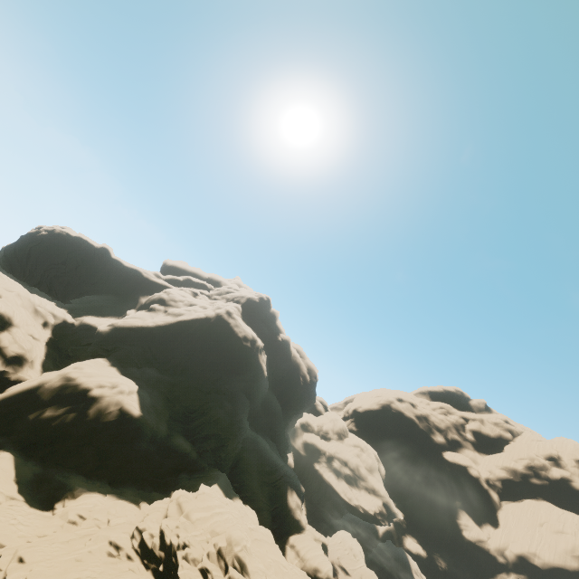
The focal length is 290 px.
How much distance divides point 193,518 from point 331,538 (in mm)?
50771

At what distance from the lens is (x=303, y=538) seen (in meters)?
38.2

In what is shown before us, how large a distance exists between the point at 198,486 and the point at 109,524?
986cm

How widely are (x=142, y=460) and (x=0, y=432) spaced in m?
11.6

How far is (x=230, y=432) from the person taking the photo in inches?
1503

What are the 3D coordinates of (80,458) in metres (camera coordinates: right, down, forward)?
(-17.58, 14.16, 24.30)

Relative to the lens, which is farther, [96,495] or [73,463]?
[73,463]

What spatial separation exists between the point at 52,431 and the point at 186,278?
38910 mm

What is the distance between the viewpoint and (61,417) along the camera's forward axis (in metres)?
24.3

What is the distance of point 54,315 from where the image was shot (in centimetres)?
3456

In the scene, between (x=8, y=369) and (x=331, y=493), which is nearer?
(x=8, y=369)

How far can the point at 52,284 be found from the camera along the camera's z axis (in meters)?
47.3

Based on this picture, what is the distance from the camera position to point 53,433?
931 inches

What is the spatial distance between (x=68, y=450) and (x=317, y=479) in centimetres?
7005

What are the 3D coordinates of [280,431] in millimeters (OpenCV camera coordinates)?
(-1892, 28198, 57656)

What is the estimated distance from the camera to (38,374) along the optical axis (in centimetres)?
2928

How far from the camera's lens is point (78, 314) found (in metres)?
38.8

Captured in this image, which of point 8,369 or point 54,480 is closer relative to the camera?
point 54,480

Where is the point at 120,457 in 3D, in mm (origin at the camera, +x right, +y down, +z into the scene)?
(-15572, 15489, 26719)

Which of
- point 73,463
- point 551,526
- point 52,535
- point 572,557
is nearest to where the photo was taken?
point 52,535

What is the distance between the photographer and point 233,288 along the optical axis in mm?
65000

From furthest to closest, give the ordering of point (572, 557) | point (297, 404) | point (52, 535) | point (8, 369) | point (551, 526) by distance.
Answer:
point (551, 526) → point (572, 557) → point (297, 404) → point (8, 369) → point (52, 535)

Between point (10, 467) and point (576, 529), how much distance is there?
123944 mm
